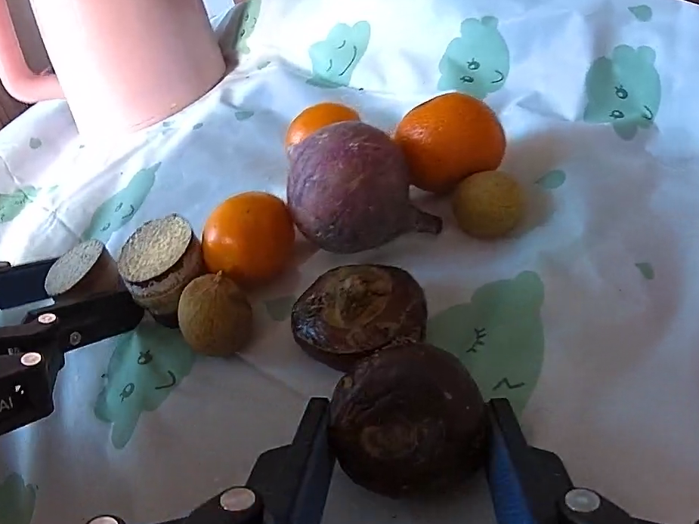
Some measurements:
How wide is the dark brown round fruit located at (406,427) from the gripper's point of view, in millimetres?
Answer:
approx. 37 millimetres
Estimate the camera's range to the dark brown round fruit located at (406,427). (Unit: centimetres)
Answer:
approx. 10 centimetres
